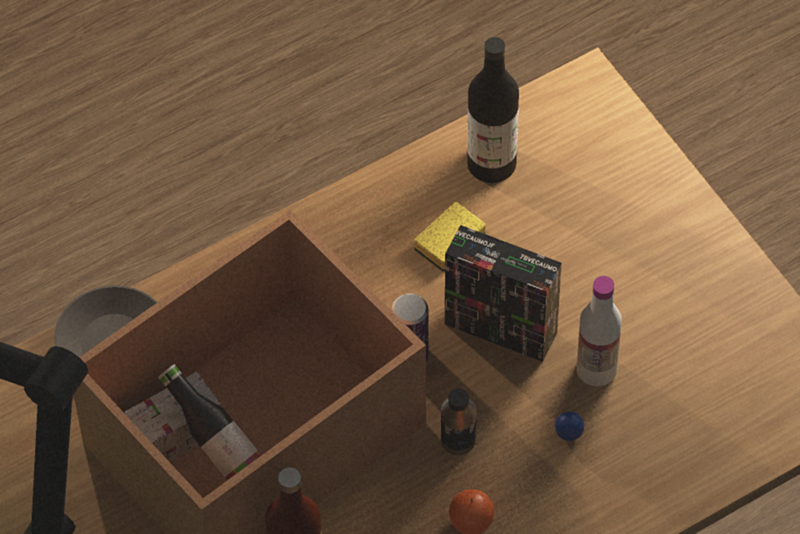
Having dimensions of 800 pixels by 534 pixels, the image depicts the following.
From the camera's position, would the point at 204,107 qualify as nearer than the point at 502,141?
No

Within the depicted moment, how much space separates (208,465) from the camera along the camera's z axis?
15.133ft

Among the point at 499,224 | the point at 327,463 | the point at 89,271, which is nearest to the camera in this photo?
the point at 327,463

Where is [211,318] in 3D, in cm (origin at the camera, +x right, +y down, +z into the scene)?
(-27.3, 7.4, 462.2)

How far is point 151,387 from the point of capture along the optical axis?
4.640 metres

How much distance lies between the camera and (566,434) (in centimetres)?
460.4

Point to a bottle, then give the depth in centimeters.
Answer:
[599, 335], 456.4 centimeters

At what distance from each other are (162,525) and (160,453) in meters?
0.204

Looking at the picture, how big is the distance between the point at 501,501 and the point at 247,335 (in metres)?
0.465

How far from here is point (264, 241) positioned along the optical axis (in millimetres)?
4576

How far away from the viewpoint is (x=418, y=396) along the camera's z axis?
4.568m

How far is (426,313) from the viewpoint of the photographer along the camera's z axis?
15.083 ft

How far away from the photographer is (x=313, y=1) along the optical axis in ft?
19.817

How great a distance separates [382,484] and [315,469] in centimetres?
14.2

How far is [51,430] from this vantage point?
13.222ft

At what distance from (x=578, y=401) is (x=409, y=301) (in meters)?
0.295

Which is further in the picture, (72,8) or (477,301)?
(72,8)

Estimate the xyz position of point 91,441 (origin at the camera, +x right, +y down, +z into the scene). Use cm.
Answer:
(-44.5, 25.1, 459.6)
